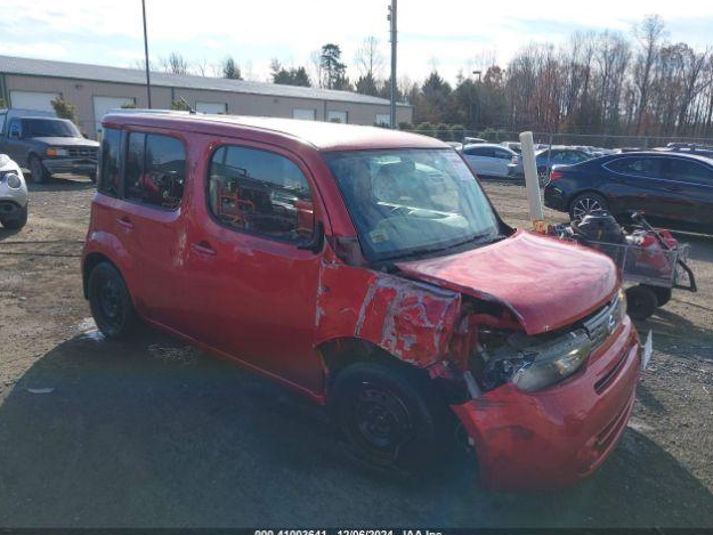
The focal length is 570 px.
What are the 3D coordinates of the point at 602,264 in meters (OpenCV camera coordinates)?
(1.51, -0.02, 3.49)

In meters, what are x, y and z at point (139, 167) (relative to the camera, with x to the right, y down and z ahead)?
(-1.69, -0.78, 4.42)

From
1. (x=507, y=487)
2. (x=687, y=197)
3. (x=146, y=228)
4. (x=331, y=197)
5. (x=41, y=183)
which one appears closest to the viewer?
(x=507, y=487)

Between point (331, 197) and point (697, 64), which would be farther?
point (697, 64)

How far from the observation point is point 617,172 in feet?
35.4

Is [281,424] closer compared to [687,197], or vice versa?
[281,424]

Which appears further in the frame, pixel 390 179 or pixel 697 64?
pixel 697 64

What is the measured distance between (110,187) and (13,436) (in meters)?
2.07

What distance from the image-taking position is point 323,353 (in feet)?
10.9

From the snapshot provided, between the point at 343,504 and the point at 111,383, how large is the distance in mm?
2235

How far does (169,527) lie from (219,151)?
2.27 meters

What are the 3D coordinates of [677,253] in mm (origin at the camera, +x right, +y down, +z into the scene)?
(3290, -140, 5857)

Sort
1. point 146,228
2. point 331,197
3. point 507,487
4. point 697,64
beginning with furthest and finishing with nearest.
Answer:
point 697,64
point 146,228
point 331,197
point 507,487

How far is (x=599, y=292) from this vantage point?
312 centimetres

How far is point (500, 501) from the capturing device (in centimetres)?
310

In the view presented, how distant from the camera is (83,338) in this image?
519cm

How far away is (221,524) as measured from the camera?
9.33ft

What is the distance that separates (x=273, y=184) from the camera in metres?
3.51

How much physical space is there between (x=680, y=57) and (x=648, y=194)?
5732 cm

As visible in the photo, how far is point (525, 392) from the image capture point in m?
2.64

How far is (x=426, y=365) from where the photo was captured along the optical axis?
2.74m

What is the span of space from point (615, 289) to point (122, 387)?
348cm

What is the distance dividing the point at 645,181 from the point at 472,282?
9006 mm
